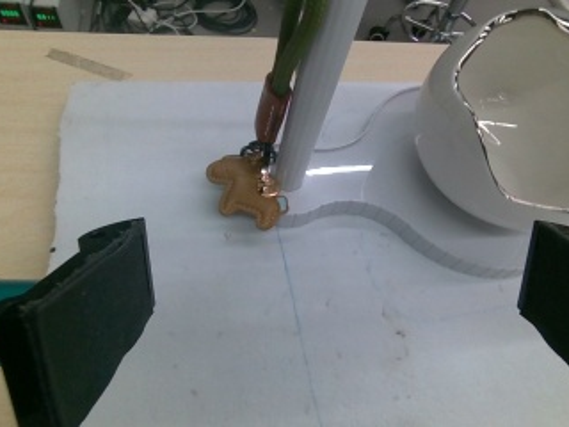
### How far from the green stem at (299,40) is pixel (450,136)?
roughly 10.7 centimeters

### Tell me the distance from the viewpoint to the green stem at (299,40).
roughly 16.0 centimeters

### What is the depth value of the small tan animal-shaped charm at (248,189)?
roughly 23.8 centimeters

### What's farther from the viewpoint: pixel (424,324) or pixel (25,82)?
pixel (25,82)

